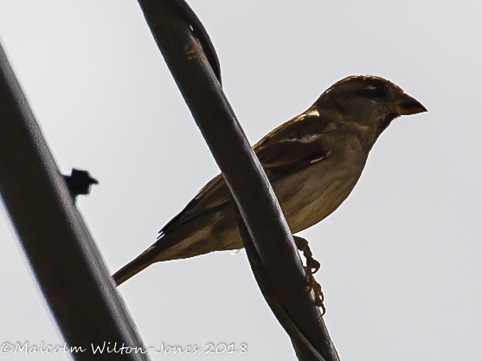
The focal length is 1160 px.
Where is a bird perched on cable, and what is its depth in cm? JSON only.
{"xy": [290, 170], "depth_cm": 42.1}
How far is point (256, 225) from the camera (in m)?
0.254
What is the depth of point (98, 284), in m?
0.223
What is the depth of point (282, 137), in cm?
44.5
